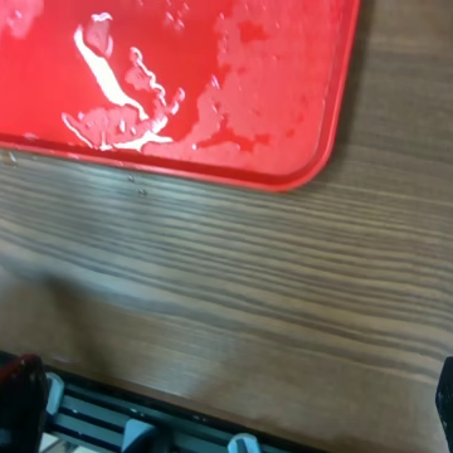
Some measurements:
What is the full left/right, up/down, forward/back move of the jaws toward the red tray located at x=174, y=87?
6.6 centimetres left, 2.9 centimetres up, 33.3 centimetres forward
